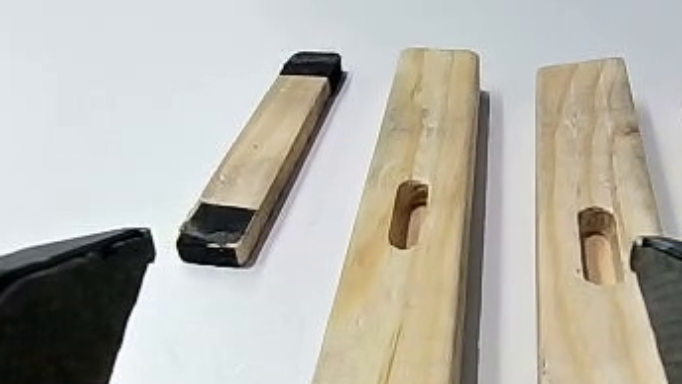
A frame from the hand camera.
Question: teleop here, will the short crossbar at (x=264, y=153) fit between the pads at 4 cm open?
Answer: Yes

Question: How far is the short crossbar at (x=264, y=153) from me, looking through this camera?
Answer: 23 cm

